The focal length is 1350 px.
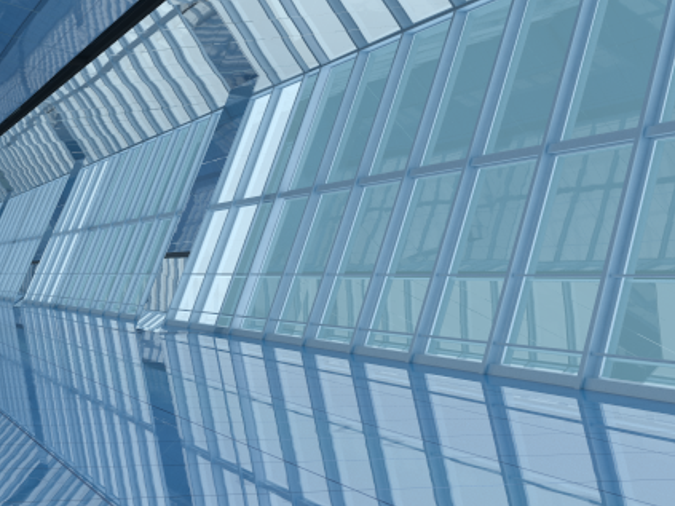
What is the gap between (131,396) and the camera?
10.7 m

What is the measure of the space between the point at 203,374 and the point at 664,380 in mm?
27679

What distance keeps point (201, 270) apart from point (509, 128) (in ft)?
51.0

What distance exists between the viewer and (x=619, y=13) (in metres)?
40.8

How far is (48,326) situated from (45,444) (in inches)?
728

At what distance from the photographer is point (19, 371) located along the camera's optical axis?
13.4m

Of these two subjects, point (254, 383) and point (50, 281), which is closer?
point (254, 383)

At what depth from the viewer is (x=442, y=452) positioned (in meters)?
7.52

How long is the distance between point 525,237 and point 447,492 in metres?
8.61

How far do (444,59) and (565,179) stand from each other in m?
19.7

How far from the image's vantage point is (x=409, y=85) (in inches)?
1545

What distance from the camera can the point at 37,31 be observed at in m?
17.3

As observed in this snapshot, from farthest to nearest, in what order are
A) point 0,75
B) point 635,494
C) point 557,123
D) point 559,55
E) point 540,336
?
point 559,55 > point 540,336 > point 0,75 > point 557,123 > point 635,494

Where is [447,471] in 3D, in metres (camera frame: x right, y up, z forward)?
(0.52, -0.94, 6.76)

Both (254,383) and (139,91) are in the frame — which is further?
(139,91)

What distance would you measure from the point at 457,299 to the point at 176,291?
42.0ft

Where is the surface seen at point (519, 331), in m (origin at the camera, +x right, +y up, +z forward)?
(4.60, -1.88, 36.06)

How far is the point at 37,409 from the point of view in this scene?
9565 mm

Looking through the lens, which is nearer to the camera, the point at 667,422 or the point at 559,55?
the point at 667,422

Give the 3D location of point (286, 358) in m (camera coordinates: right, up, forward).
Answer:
(-0.55, -1.10, 16.56)

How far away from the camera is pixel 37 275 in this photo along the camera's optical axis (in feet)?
138

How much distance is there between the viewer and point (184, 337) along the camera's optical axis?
22028 millimetres

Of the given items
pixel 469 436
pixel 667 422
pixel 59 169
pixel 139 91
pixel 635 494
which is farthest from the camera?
pixel 59 169
